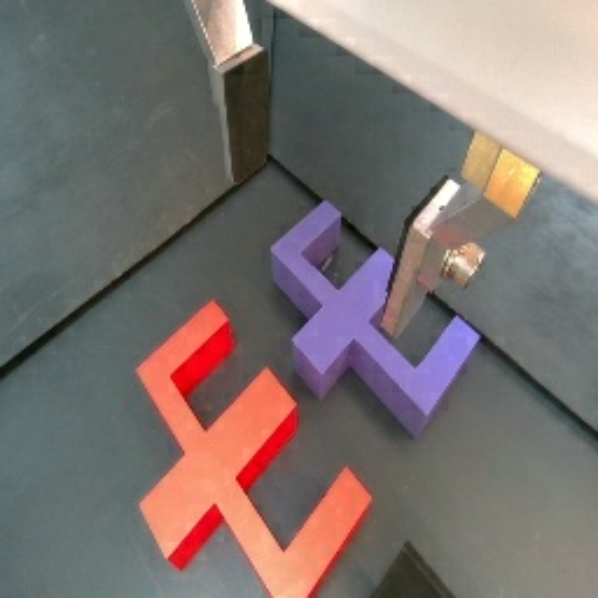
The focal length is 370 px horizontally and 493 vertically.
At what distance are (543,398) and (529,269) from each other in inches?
2.89

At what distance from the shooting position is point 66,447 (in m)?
0.260

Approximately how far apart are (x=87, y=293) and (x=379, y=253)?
0.248m

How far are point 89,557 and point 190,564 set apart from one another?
6.4 cm

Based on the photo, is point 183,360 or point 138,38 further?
point 138,38

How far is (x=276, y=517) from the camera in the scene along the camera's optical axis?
23.6cm

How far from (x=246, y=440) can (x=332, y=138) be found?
23.9 centimetres

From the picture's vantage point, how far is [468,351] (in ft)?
0.845

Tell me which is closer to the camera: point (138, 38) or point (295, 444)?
point (295, 444)

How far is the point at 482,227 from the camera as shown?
0.099 m

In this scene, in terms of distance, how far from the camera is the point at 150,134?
13.14 inches

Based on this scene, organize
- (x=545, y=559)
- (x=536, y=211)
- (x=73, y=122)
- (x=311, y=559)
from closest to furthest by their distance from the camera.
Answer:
(x=311, y=559) < (x=545, y=559) < (x=536, y=211) < (x=73, y=122)

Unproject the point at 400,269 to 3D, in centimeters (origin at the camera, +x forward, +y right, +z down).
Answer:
(12.1, 3.6, -0.8)

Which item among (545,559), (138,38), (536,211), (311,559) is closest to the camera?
(311,559)

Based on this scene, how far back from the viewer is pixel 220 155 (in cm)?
37.0

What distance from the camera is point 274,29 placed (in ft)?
1.314

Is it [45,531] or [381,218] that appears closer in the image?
[45,531]

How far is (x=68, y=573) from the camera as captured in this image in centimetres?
22.3

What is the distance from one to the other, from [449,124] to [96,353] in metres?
0.324

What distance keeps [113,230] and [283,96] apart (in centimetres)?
20.4

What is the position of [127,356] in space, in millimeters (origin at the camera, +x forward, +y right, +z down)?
(295, -133, 33)

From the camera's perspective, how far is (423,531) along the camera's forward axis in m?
0.231

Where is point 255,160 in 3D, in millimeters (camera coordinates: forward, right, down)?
(174, -17, -51)
